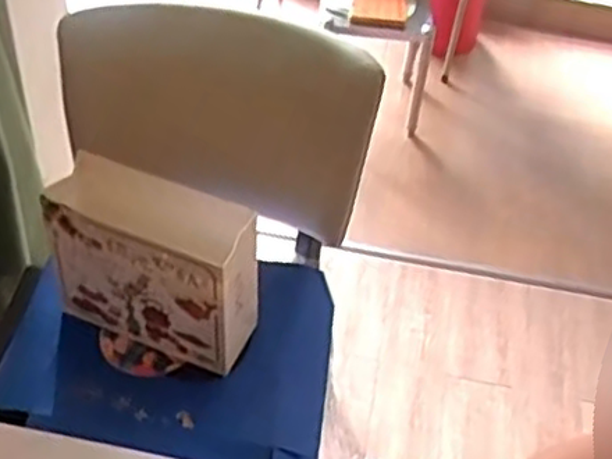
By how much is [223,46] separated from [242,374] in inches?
17.46

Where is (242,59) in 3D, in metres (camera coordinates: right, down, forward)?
(-0.084, -0.227, 1.120)

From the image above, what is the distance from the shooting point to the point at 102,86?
116.2 cm

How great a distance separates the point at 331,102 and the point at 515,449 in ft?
2.937

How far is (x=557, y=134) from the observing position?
2.195 meters

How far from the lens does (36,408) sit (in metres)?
1.068

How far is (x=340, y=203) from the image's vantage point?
4.043 ft

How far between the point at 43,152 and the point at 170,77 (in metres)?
0.538

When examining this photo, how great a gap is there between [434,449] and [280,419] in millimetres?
619

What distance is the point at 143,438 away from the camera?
3.445 feet

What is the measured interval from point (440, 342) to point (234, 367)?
2.404 feet

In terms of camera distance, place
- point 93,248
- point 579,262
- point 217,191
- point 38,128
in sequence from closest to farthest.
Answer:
1. point 93,248
2. point 217,191
3. point 38,128
4. point 579,262

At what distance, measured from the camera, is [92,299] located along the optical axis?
1144 millimetres

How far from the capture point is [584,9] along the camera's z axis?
8.135 feet

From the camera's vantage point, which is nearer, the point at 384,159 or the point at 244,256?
the point at 244,256

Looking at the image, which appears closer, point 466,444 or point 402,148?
point 466,444

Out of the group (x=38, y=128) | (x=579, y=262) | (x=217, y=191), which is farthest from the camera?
(x=579, y=262)

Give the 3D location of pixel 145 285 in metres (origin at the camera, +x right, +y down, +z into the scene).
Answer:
(-0.204, 0.071, 1.070)

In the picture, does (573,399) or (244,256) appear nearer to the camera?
(244,256)

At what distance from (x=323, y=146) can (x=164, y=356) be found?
0.361m

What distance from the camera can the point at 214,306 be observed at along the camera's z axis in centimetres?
103.4

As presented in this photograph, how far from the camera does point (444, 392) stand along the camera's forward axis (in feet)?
5.536

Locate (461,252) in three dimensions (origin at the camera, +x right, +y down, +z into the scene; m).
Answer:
(0.399, 0.059, 2.147)
